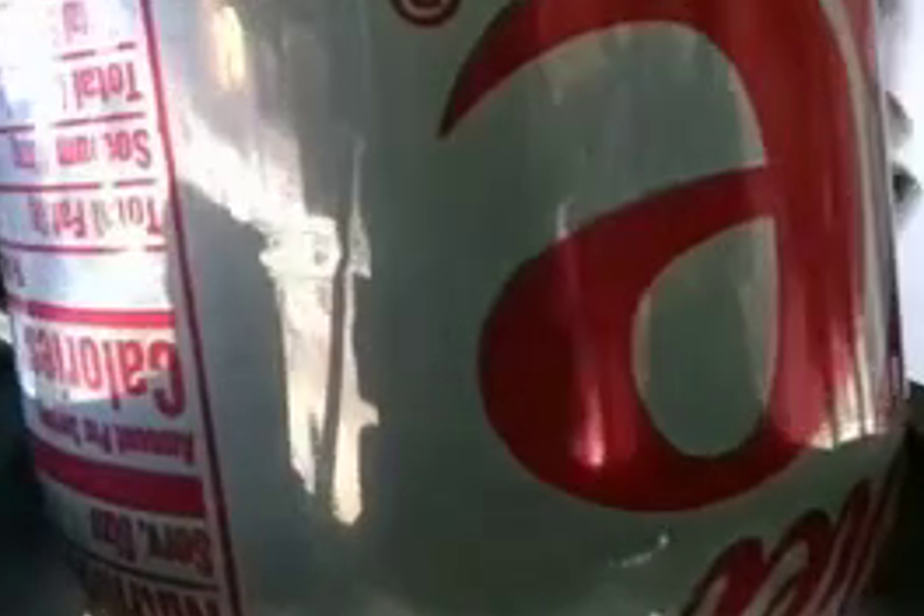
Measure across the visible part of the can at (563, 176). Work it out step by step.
Physical size ≈ 5.8 cm
Opposite edges: (3, 234), (891, 143)
Size in pixels = √((891 − 3)² + (234 − 143)²) = 893 px
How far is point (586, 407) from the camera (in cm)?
6.7
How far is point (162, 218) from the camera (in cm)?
6.8
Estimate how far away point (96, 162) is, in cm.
6.9
